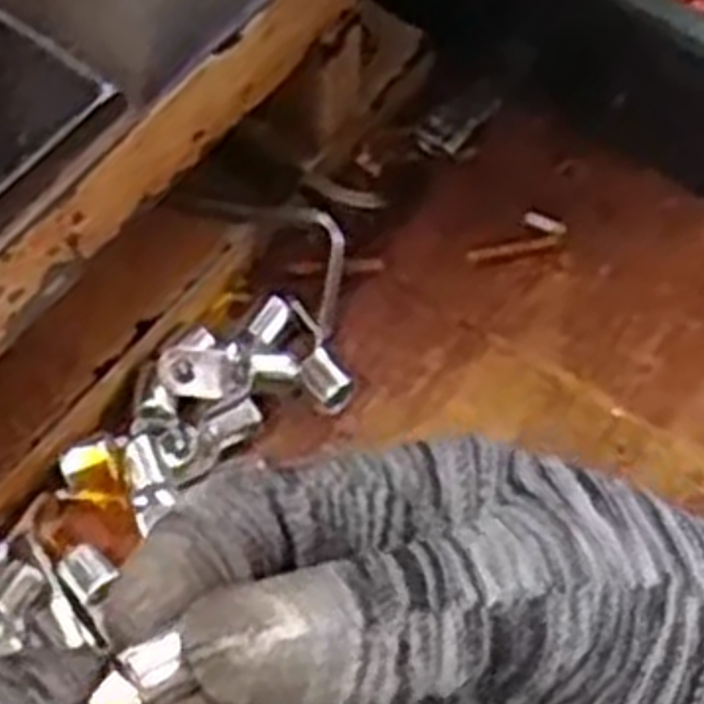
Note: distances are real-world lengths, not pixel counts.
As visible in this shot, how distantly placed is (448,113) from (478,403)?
8.6 centimetres

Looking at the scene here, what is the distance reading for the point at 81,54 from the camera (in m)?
0.278

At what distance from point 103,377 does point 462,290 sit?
0.307 ft

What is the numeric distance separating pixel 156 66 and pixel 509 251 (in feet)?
0.379

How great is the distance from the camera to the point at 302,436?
334 mm

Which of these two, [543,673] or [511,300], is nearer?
[543,673]

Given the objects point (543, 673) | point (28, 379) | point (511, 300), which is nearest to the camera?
point (543, 673)

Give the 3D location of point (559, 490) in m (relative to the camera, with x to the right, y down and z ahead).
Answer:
(0.035, 0.023, 0.231)

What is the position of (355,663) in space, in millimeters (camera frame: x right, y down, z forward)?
(1, 45, 196)

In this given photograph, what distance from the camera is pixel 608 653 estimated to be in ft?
0.674

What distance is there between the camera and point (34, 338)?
0.322 m

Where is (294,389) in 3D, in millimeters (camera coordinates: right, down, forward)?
(-14, 9, 335)

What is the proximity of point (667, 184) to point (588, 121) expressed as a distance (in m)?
0.029

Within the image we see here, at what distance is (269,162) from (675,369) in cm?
11.3

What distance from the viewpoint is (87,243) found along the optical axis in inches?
11.14

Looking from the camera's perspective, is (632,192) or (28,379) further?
(632,192)

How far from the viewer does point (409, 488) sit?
0.238 metres

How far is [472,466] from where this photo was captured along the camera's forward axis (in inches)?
9.53

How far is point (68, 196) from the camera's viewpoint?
269mm

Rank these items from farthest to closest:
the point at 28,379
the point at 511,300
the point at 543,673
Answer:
the point at 511,300, the point at 28,379, the point at 543,673

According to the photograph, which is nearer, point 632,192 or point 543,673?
point 543,673

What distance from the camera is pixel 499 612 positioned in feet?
0.668

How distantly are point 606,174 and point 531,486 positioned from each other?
0.159 meters
